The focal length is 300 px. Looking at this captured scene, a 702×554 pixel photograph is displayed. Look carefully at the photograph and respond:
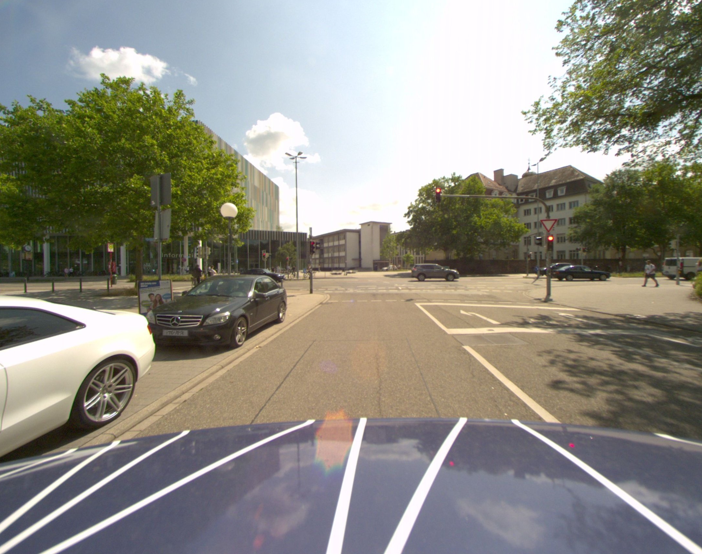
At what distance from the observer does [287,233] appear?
73.8 metres

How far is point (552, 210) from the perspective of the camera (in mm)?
59452

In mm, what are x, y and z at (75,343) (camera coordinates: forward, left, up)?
(2999, 2647, -636)

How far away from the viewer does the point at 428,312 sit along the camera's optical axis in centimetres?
1013

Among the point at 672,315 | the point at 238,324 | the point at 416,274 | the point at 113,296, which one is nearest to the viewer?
the point at 238,324

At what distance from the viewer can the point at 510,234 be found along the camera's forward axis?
138ft

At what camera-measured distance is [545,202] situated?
199 feet

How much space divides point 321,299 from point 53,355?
13191mm

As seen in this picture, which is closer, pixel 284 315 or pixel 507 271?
pixel 284 315

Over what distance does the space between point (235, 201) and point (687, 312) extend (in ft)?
64.0

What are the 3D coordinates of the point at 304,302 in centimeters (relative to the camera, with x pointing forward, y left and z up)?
(1471, 224, -124)

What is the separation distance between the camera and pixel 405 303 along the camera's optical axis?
1278 cm

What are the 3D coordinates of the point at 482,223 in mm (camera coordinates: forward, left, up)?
(40913, -18822, 7616)

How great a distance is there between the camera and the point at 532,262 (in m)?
46.2

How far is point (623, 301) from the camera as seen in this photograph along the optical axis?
39.1 ft

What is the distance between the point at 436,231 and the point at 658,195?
35.0m

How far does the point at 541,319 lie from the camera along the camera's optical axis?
868 cm

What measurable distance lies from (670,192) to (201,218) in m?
63.1

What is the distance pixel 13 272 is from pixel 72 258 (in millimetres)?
10086

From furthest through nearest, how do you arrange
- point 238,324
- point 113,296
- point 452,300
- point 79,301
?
point 113,296 > point 79,301 > point 452,300 > point 238,324

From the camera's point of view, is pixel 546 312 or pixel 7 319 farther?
pixel 546 312

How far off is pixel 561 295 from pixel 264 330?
597 inches

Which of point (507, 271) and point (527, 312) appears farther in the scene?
point (507, 271)
